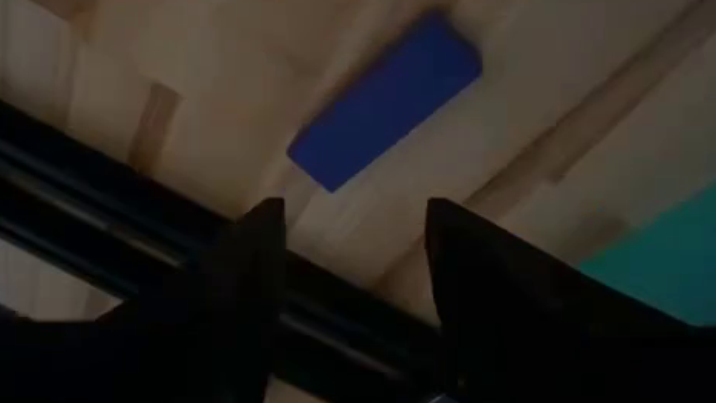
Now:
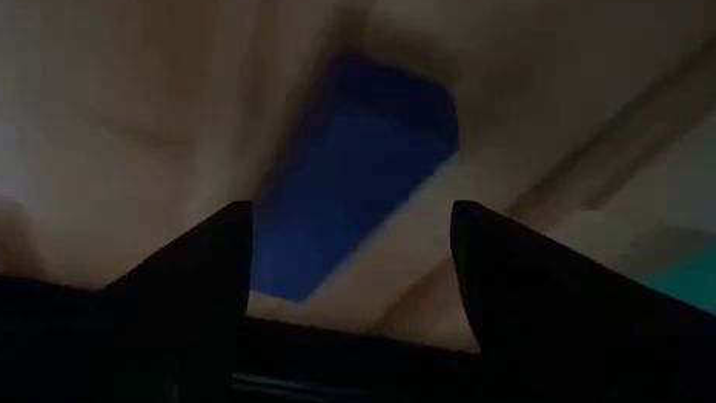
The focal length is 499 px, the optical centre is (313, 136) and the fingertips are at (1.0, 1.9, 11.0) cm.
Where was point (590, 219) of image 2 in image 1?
[553, 191]
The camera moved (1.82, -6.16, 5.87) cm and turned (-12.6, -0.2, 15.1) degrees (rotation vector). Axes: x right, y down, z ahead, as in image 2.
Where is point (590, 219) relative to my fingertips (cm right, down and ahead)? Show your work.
Match in image 1: (553, 191)
Lens distortion: small
With the camera's turn undone = (553, 191) rotated by (12.6, 0.2, -15.1) degrees = (550, 16)
Disparity in y = 16 - 219 = -203 px
Pixels from centre = 16 - 136 = -120 px
Depth = (focal length * move down - pixels from centre * move ahead) / disparity = (499 * (-6.16) - (-120) * 5.87) / (-203) = (-3073.84 - (-704.4)) / (-203) = -2369.44 / (-203) = 11.7 cm
Right of the camera = (x - centre x) * depth / focal length = (590 - 313) * 11.7 / 499 = 6.5 cm
Down from the camera = (y - centre y) * depth / focal length = (219 - 136) * 11.7 / 499 = 1.9 cm
Offset = (right, down, depth) - fingertips = (6.5, 1.9, 11.7) - (1.0, 1.9, 11.0) = (5.5, 0.0, 0.7) cm
Between the fingers? no
